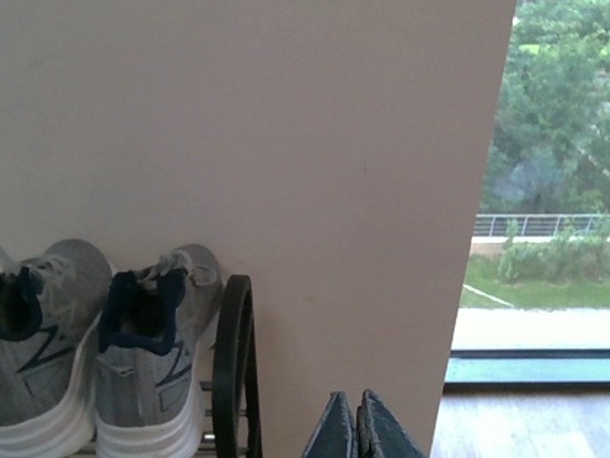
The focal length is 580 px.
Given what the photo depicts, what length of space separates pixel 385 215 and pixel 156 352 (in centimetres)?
30.8

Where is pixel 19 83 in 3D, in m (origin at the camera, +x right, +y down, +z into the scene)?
(-0.268, -0.136, 0.556)

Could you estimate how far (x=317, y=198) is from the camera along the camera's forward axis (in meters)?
0.62

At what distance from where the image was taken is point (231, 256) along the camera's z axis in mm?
640

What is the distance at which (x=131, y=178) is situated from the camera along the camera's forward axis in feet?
1.97

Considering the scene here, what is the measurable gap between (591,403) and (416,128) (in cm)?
143.5

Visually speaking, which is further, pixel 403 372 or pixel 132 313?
pixel 403 372

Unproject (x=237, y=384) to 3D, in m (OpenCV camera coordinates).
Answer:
(-0.059, 0.136, 0.498)

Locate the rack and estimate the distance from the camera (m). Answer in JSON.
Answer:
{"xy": [233, 404], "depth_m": 0.470}

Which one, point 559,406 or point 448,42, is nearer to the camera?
point 448,42

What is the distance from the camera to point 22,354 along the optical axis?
1.360 ft

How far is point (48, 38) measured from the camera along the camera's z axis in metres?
0.54

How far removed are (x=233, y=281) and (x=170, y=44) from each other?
227mm

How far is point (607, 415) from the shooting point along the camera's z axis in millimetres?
1612

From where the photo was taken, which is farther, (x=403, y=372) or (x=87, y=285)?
(x=403, y=372)

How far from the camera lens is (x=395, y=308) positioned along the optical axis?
2.244ft

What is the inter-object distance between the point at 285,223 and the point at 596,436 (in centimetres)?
136.0

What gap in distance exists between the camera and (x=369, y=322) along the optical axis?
2.266ft
